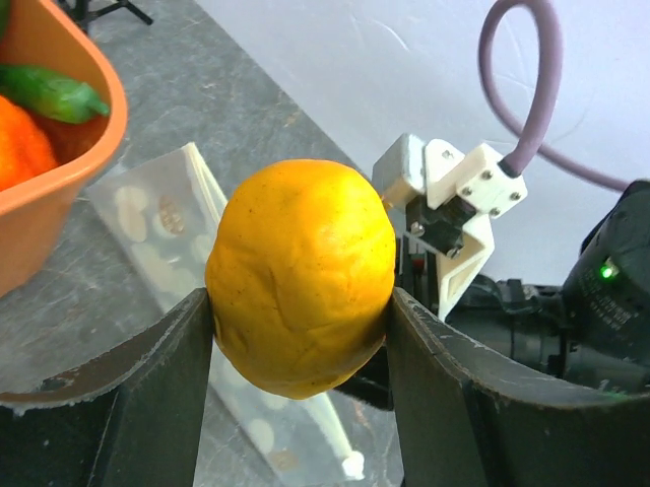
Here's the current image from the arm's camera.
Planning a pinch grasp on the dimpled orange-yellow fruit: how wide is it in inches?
2.1 inches
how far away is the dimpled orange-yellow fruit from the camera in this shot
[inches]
4.3 inches
